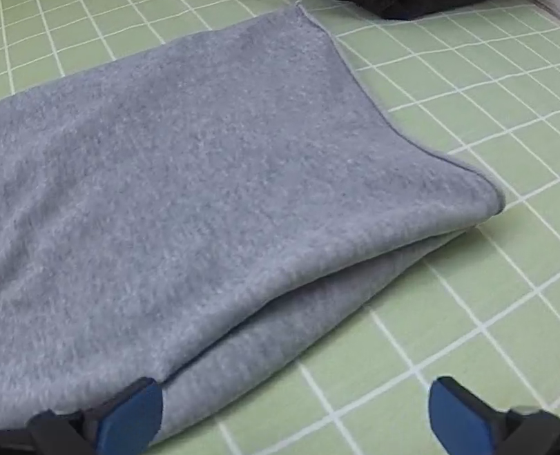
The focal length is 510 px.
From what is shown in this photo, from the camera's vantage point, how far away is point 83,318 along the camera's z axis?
0.667ft

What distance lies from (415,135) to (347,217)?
0.323ft

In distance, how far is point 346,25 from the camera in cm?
38.3

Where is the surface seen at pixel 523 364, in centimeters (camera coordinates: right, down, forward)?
(10.4, 5.8, 19.7)

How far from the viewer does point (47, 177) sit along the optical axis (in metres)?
0.25

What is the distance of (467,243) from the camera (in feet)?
0.79

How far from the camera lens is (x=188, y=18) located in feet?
1.27

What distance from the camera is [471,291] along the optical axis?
0.22 metres

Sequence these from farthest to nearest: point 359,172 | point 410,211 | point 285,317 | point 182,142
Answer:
point 182,142
point 359,172
point 410,211
point 285,317

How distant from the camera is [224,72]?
319 millimetres

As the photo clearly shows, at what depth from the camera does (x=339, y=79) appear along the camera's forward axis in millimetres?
313

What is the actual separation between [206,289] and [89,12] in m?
0.32

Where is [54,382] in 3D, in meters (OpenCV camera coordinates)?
(-0.085, 0.057, 0.174)

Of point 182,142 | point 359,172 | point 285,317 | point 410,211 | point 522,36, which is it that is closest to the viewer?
point 285,317

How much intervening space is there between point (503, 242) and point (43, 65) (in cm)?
33.6

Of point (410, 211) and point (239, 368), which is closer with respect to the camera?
point (239, 368)

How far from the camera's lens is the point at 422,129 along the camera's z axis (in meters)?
0.30

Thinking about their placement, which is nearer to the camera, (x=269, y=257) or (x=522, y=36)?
(x=269, y=257)

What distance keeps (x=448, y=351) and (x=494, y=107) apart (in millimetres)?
191

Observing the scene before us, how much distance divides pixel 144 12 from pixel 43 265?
26.6 centimetres

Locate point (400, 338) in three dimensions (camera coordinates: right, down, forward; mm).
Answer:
(50, 46, 206)

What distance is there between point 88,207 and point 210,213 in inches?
2.49

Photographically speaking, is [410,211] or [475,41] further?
[475,41]
